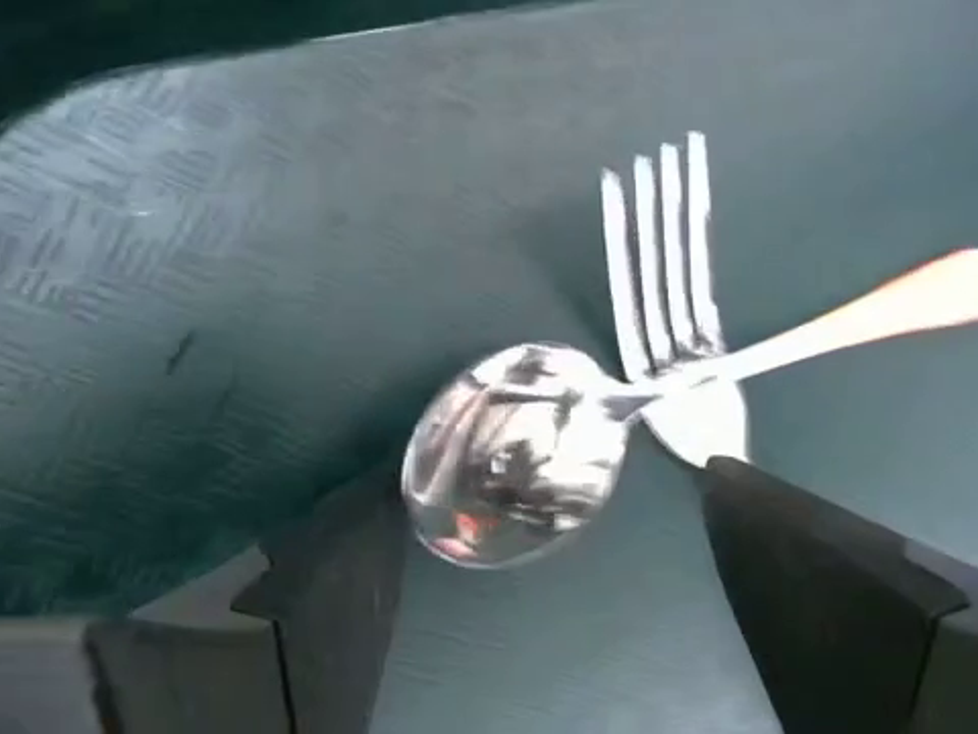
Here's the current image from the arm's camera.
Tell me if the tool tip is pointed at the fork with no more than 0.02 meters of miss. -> No.
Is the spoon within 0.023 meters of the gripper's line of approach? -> Yes.
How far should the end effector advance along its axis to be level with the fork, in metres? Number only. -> 0.036
